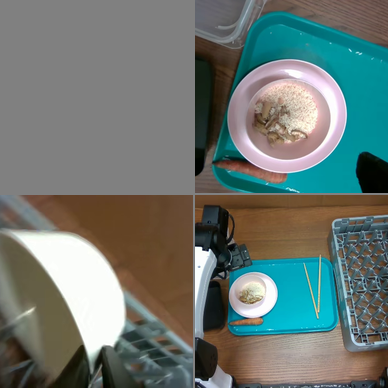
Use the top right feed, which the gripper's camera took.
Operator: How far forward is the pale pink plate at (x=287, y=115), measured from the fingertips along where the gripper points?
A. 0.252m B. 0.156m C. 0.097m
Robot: B
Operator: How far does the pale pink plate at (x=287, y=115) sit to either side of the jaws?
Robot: Right 0.020m.
